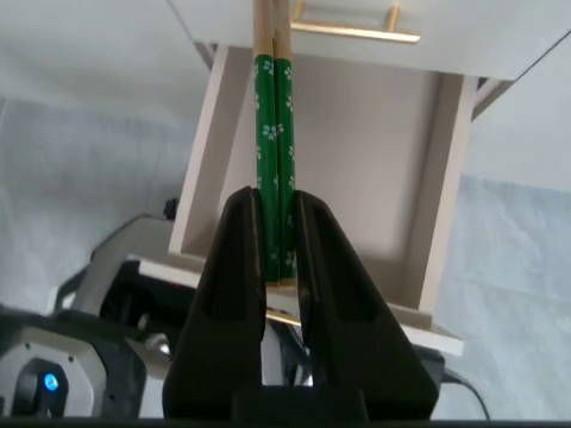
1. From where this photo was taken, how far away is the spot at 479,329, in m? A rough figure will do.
0.99 m
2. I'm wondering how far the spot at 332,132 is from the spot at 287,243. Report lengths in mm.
592 mm
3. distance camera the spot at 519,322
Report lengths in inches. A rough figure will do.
39 in
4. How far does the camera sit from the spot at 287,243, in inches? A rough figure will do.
5 in
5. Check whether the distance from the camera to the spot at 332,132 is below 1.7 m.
Yes
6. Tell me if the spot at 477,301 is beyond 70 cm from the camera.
Yes
